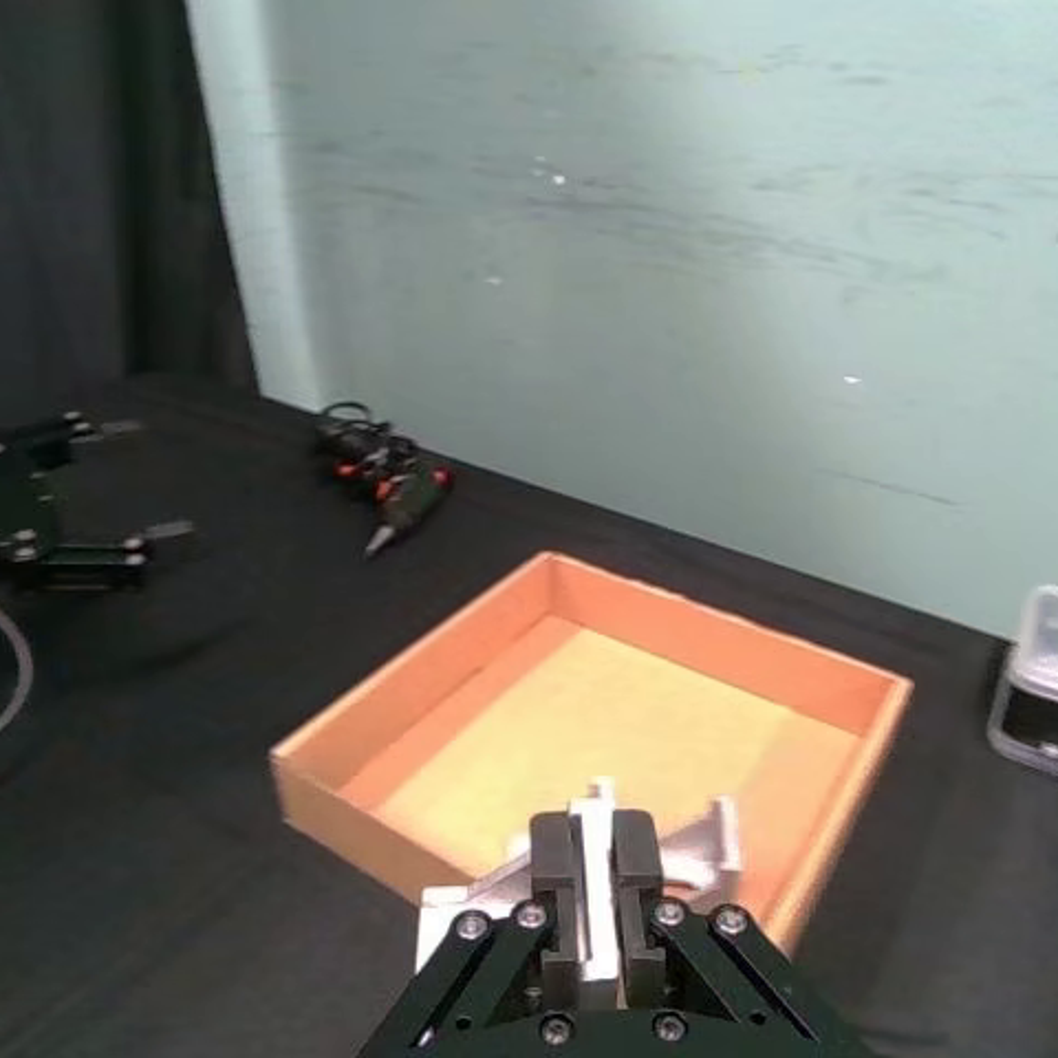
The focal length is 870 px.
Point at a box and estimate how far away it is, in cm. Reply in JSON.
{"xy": [578, 673], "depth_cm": 45.7}
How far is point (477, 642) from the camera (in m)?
0.450
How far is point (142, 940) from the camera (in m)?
0.319
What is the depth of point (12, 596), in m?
0.517
